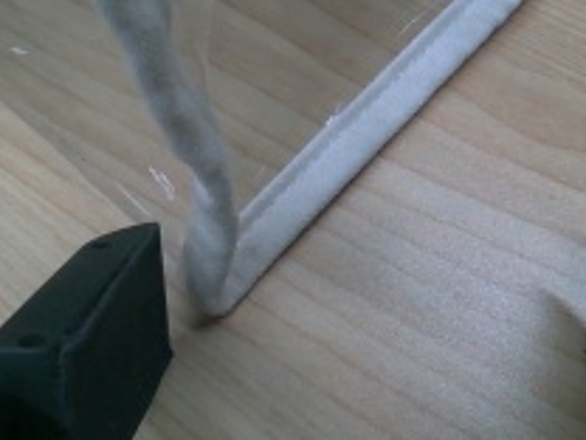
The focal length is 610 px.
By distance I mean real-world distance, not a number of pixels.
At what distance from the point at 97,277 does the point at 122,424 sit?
0.058ft

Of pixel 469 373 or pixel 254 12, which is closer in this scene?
pixel 469 373

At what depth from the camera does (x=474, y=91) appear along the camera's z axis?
129 millimetres

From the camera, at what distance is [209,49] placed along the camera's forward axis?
0.449 feet

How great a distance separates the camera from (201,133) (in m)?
0.122

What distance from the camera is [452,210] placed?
4.52 inches

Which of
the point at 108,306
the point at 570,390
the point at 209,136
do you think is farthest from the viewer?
the point at 209,136

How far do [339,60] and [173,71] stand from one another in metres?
0.036

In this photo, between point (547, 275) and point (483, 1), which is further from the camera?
point (483, 1)

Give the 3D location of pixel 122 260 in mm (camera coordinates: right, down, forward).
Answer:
(-21, 5, 78)

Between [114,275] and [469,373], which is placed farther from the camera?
[469,373]

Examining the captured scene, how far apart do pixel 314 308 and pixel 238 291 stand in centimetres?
1.4

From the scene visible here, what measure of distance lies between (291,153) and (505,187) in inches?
1.67

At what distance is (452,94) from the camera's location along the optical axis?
0.422 feet

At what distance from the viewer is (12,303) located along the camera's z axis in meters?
0.109

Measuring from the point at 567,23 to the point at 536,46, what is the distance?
0.036ft

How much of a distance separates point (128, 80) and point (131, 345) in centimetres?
7.3

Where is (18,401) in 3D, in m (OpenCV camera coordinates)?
(-0.027, 0.018, 0.062)

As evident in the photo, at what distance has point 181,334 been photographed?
0.346ft

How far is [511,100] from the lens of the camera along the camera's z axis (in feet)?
0.417

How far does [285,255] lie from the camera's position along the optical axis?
11.2cm

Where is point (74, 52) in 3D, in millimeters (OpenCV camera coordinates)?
(-48, -37, 138)

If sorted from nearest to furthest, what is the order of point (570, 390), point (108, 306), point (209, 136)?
point (108, 306) → point (570, 390) → point (209, 136)
